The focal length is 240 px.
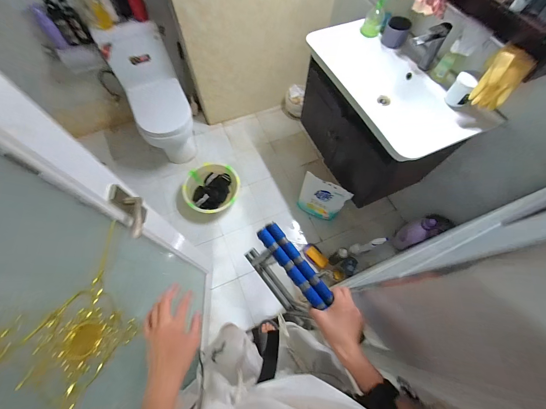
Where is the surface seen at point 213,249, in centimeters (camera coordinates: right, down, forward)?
(-38.6, 29.1, 152.8)

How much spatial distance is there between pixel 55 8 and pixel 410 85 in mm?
1810

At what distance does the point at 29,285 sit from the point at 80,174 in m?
0.369

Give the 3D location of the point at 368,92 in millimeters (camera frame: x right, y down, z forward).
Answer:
(473, -551, 1165)

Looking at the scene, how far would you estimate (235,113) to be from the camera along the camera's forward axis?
6.426 ft

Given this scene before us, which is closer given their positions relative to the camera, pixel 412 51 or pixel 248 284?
pixel 412 51

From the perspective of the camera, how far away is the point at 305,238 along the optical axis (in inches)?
64.97

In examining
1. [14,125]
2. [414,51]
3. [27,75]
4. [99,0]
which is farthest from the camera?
[27,75]

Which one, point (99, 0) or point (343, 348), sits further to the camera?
point (99, 0)

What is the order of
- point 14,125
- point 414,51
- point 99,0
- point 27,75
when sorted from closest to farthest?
point 14,125 < point 414,51 < point 99,0 < point 27,75

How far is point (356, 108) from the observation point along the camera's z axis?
99.0 centimetres

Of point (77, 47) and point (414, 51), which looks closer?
point (414, 51)

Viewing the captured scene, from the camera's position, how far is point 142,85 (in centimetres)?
152.0

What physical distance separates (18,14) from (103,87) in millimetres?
497

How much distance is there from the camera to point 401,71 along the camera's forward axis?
1066 millimetres

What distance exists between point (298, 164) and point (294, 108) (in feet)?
1.726

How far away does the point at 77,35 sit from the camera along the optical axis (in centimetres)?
131.3

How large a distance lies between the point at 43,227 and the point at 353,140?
1.151 metres

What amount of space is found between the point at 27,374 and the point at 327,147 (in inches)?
52.96

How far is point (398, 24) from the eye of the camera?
3.397 ft

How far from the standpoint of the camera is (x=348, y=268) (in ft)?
4.839

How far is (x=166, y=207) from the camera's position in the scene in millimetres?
1614

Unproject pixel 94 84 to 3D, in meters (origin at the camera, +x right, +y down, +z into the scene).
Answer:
(-1.246, -0.837, 1.648)
